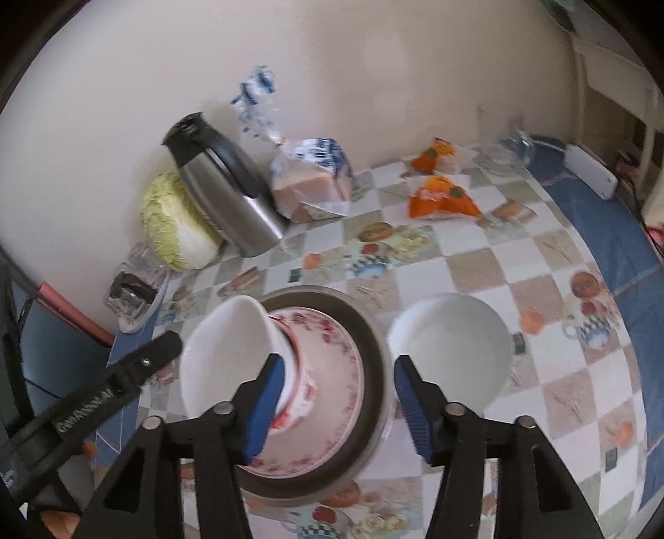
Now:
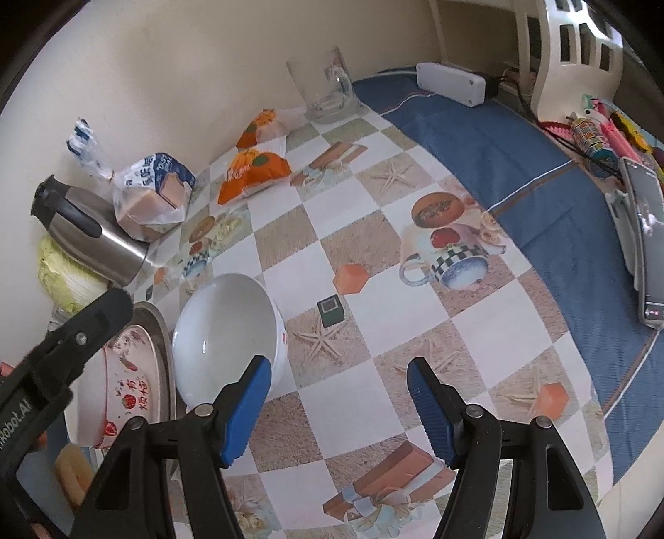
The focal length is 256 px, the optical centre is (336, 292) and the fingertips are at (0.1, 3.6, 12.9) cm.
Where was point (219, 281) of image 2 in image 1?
[448, 296]
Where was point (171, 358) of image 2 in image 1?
[389, 353]
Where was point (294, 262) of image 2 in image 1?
[488, 296]
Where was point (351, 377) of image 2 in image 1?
[525, 396]
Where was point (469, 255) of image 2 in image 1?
[601, 325]
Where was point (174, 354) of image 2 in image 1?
[391, 350]
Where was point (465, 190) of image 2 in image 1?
[601, 275]
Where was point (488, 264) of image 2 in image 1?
[609, 334]
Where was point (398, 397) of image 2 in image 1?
[552, 415]
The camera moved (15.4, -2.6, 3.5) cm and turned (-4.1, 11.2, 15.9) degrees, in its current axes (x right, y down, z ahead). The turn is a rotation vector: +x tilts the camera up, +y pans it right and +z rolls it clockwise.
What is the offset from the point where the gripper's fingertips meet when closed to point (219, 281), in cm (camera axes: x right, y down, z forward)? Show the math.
Match in image 1: (448, 296)
Lens distortion: too large to triangulate
Depth by eye ≈ 20.1 cm
Right of the camera ≈ -10.0 cm
Down from the camera ≈ -0.9 cm
From the fingertips = (right, down, depth) - fingertips = (-10.0, -0.9, 20.1) - (0.1, 3.6, 12.9) = (-10.1, -4.5, 7.2) cm
Between the fingers? no
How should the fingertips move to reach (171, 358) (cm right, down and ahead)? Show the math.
Match in image 1: (389, 353)
Lens distortion: too large to triangulate
Depth by eye ≈ 17.7 cm
Right of the camera ≈ -13.9 cm
Down from the camera ≈ 5.6 cm
From the fingertips = (right, down, depth) - fingertips = (-13.9, 5.6, 17.7) - (0.1, 3.6, 12.9) = (-14.0, 2.0, 4.8) cm
Between the fingers? no
